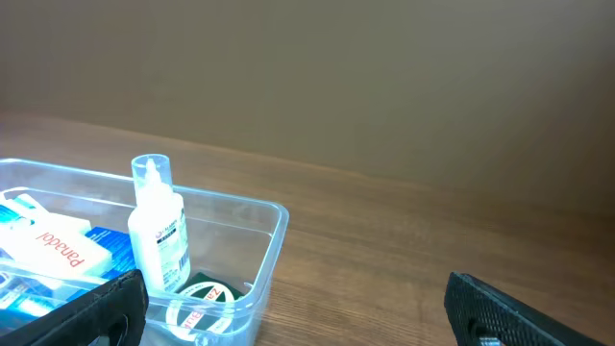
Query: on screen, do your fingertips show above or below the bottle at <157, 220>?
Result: Below
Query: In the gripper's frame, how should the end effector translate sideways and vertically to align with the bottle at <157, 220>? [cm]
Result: Left by 12.6 centimetres / down by 7.6 centimetres
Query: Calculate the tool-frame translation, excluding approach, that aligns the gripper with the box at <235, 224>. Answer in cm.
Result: Left by 7.1 centimetres / down by 11.0 centimetres
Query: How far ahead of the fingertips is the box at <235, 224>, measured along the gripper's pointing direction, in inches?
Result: 7.7 inches
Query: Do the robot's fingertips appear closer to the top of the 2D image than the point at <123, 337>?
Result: Yes
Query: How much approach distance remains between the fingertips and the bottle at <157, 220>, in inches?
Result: 5.9 inches
